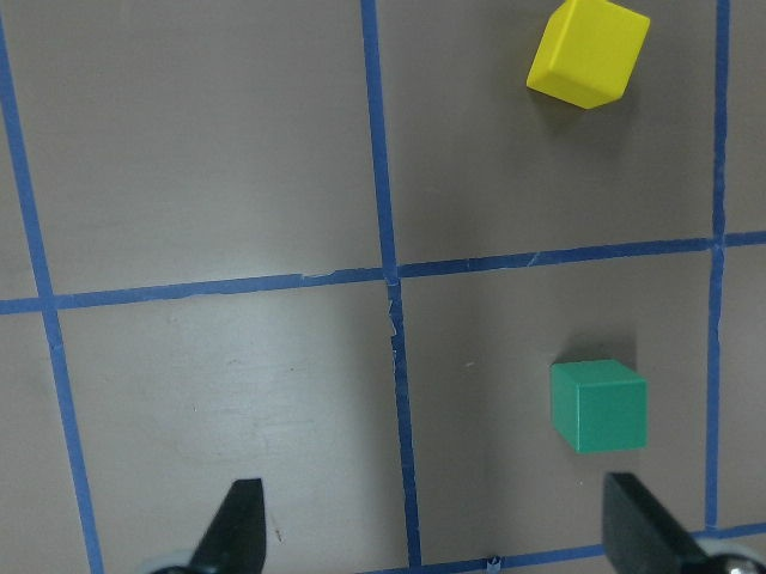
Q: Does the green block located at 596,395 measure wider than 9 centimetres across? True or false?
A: false
